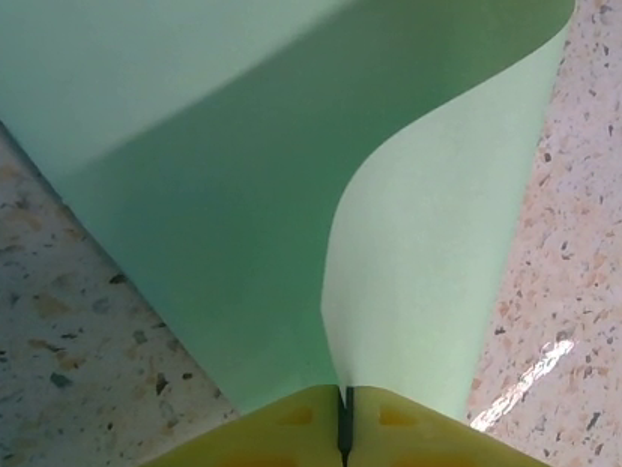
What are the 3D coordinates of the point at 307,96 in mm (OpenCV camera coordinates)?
(-1, -24, 103)

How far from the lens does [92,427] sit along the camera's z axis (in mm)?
96

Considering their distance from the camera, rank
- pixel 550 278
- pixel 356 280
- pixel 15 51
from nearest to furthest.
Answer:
pixel 15 51
pixel 356 280
pixel 550 278

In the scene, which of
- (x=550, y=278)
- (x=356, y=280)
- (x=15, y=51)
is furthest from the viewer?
(x=550, y=278)

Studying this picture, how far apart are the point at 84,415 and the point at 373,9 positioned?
0.085 m

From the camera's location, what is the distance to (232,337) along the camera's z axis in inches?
4.08

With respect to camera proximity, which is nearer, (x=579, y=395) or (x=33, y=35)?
(x=33, y=35)

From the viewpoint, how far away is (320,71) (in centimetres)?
10.3

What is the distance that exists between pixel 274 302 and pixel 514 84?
6.8cm

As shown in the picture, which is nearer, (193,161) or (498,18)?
(193,161)

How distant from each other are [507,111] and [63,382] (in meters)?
0.098

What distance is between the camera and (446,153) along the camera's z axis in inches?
4.54

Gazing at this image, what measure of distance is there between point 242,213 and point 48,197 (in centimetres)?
3.0

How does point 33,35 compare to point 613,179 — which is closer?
point 33,35

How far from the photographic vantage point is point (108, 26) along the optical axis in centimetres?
8.7

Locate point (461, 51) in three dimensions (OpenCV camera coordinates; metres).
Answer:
(0.030, -0.037, 0.115)

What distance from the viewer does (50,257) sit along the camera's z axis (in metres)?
0.089

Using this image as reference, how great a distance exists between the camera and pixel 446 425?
0.250ft

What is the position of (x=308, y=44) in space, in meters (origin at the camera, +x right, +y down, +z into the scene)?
(0.000, -0.033, 0.101)

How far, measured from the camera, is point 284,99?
0.331ft

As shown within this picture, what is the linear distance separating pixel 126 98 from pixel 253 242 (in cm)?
3.1

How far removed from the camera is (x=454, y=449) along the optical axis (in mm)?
70

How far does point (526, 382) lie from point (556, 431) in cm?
1.9
